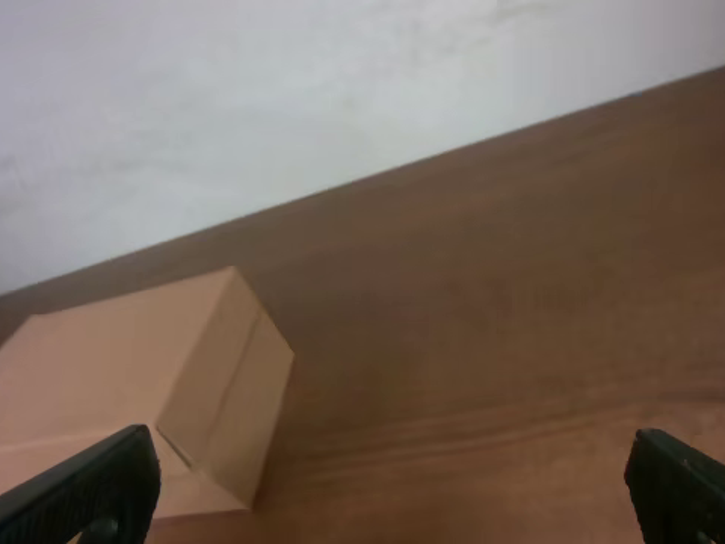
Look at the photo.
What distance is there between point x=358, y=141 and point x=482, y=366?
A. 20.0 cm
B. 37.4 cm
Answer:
B
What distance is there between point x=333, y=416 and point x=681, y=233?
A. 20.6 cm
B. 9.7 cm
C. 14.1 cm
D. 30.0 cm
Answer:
D
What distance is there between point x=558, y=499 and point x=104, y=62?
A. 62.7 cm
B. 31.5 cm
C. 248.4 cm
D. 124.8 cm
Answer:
A
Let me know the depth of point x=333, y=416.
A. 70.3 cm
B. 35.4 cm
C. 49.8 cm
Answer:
B
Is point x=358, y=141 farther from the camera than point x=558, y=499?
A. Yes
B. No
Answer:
A
